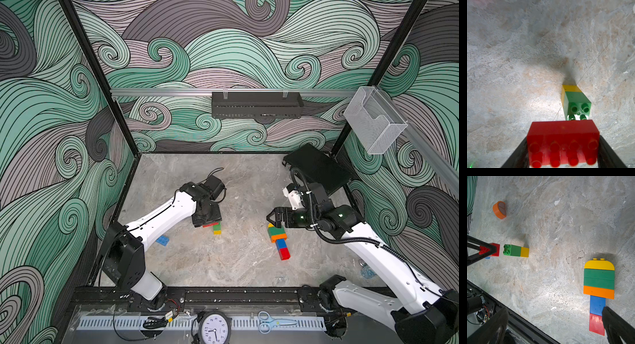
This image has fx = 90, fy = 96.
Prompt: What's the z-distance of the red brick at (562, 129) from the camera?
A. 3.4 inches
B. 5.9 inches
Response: A.

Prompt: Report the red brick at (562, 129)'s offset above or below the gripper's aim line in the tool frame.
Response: 0.6 inches up.

